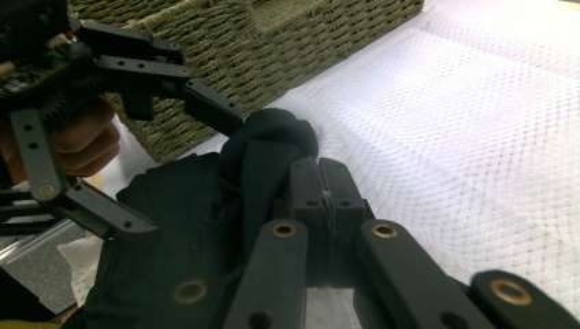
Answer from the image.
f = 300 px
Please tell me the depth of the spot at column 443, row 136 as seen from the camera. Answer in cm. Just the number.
23.7
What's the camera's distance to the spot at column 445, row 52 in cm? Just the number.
31.0
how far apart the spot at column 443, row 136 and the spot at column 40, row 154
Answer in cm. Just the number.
25.8
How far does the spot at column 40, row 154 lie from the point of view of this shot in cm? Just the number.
12.9
